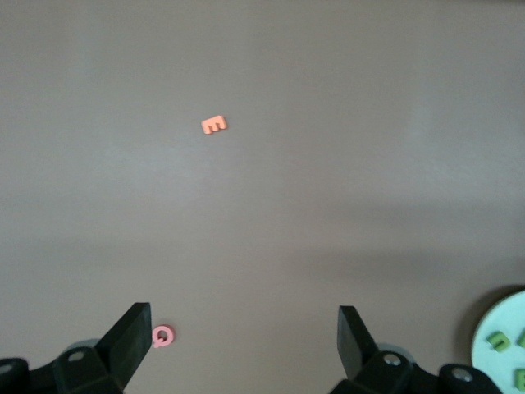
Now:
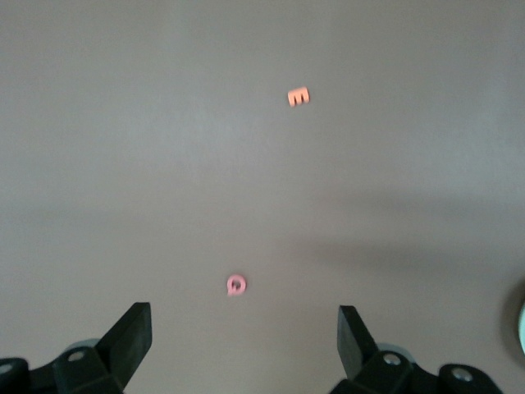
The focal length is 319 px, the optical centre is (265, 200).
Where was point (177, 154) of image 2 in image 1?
[88, 195]
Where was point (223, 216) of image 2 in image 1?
[143, 259]
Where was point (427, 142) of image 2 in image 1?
[354, 164]
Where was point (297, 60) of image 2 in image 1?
[210, 87]
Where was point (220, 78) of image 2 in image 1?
[129, 110]
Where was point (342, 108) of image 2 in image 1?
[261, 134]
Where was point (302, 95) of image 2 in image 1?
[217, 124]
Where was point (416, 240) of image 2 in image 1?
[354, 270]
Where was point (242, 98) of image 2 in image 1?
[154, 130]
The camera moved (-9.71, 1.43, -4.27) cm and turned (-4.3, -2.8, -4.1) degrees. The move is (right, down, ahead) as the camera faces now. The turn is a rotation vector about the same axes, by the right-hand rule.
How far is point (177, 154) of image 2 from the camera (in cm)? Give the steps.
Same point in image 1: (88, 195)
Lens distortion: small
With the camera's turn undone = (88, 195) rotated by (4.3, 2.8, 4.1) degrees = (109, 160)
Parallax in x = 109 - 177 = -68 px
Pixels from centre = 109 - 265 = -156 px
Depth = (focal length · move right - pixels from centre · move ahead) / parallax = (319 · (-9.71) - (-156) · (-4.27)) / (-68) = (-3097.49 - 666.12) / (-68) = -3763.61 / (-68) = 55.3 cm
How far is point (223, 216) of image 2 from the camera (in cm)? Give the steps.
Same point in image 1: (143, 259)
Lens distortion: small
With the camera's turn undone = (143, 259) rotated by (4.3, 2.8, 4.1) degrees = (159, 226)
Parallax in x = 159 - 223 = -64 px
Pixels from centre = 159 - 265 = -106 px
Depth = (focal length · move right - pixels from centre · move ahead) / parallax = (319 · (-9.71) - (-106) · (-4.27)) / (-64) = (-3097.49 - 452.62) / (-64) = -3550.11 / (-64) = 55.5 cm
